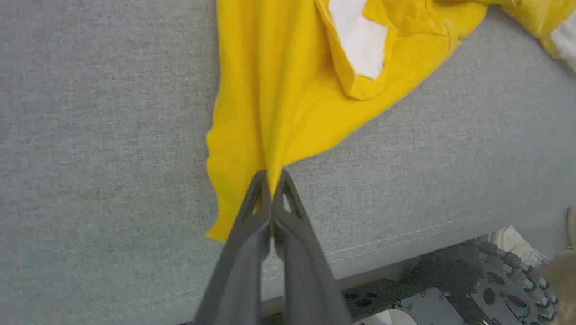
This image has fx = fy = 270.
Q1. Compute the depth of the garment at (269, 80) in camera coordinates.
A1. Approx. 12.5 centimetres.

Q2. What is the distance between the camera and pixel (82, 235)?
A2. Approx. 11.8 centimetres.

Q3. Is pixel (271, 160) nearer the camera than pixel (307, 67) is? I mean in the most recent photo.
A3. Yes.

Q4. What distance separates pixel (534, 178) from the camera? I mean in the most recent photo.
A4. Approx. 22.4 centimetres.

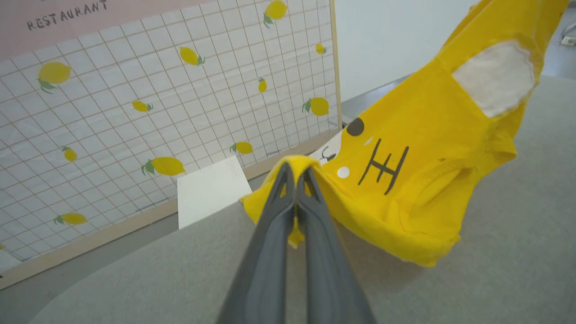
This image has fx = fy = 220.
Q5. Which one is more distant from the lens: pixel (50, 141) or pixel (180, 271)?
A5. Pixel (50, 141).

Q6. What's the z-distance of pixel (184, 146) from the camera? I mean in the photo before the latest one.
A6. Approx. 13.5 centimetres.

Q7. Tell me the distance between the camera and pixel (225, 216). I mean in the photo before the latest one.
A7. Approx. 13.1 centimetres.

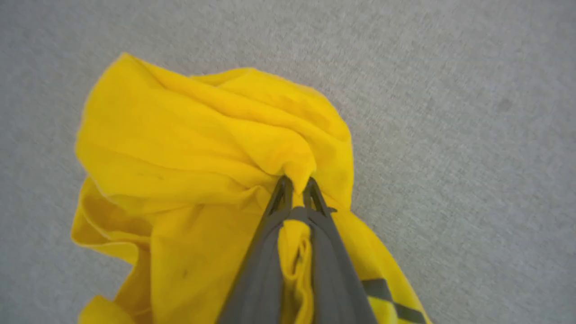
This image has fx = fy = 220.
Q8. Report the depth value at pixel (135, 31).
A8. Approx. 12.6 centimetres.

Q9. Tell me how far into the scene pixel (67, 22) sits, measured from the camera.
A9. Approx. 12.8 centimetres.

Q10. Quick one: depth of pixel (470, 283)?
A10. Approx. 11.4 centimetres.

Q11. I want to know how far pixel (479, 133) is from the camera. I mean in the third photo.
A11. Approx. 12.0 centimetres.

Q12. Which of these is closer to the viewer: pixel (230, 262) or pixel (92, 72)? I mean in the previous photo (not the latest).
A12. Pixel (230, 262).

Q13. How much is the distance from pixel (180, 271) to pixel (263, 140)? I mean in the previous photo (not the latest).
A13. Approx. 61.2 centimetres.

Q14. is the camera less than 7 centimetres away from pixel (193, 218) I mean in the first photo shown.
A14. No.

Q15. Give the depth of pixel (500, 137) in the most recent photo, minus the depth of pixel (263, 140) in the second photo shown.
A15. -71.9 centimetres.

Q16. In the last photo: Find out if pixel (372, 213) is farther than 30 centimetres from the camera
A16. No.

